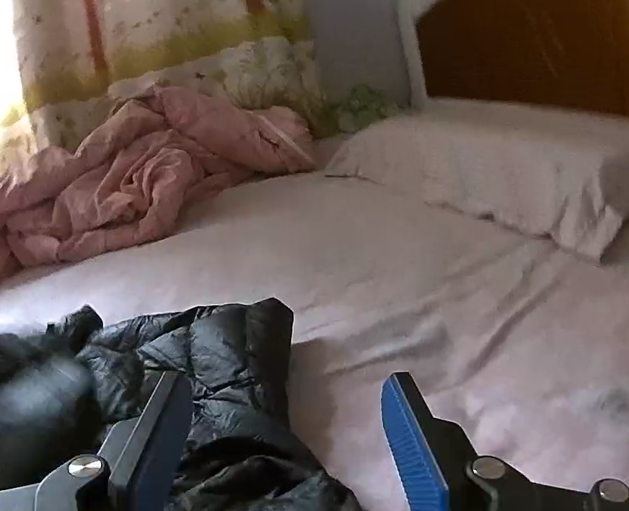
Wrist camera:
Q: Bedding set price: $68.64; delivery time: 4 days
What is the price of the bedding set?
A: The bedding set costs $68.64.
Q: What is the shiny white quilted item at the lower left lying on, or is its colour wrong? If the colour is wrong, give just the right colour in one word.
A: Black
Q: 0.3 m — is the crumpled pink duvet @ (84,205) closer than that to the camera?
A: No.
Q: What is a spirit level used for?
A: A spirit level is used to check whether a surface is perfectly horizontal or vertical.
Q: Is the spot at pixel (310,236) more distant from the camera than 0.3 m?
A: Yes.
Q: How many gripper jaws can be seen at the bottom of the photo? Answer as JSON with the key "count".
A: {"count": 2}
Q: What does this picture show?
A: It shows a bed with a pale sheet, a pillow, a bunched-up blanket and a padded garment-like item, seen from behind a gripper.
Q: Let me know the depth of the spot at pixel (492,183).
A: 0.537 m.
